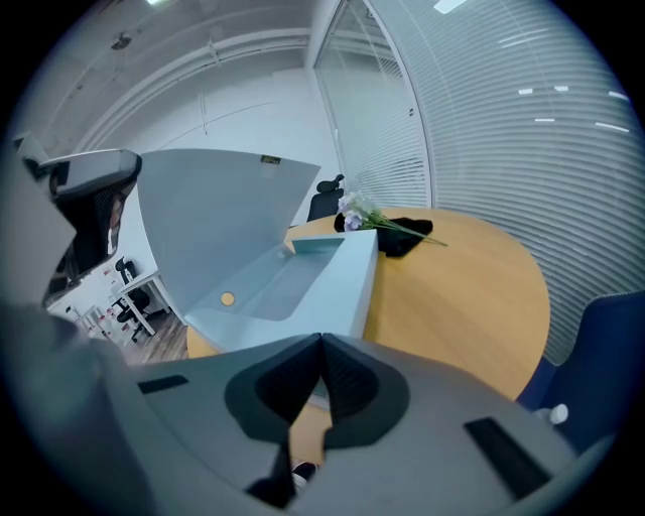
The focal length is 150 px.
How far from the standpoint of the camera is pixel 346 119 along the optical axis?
3.426 ft

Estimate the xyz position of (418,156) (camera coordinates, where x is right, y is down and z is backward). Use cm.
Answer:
(47.0, -51.0, -60.3)

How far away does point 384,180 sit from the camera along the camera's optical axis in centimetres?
94.4

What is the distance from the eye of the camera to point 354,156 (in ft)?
3.891

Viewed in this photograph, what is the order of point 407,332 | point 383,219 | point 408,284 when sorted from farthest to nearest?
1. point 383,219
2. point 408,284
3. point 407,332

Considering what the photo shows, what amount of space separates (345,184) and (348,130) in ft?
1.872

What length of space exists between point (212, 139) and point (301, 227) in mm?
1683

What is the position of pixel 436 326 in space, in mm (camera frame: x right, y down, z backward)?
(135, 81, -149)

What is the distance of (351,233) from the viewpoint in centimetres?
33.8

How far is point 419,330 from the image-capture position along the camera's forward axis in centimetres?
15.2

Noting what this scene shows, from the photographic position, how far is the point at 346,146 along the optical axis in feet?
4.074

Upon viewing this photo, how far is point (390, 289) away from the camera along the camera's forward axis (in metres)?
0.228

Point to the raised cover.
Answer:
[212, 222]

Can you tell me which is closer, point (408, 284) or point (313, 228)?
point (408, 284)

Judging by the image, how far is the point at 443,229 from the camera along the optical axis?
0.386m

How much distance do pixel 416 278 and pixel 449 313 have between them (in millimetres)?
86

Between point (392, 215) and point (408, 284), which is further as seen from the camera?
point (392, 215)

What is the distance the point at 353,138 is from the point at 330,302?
1.436 m
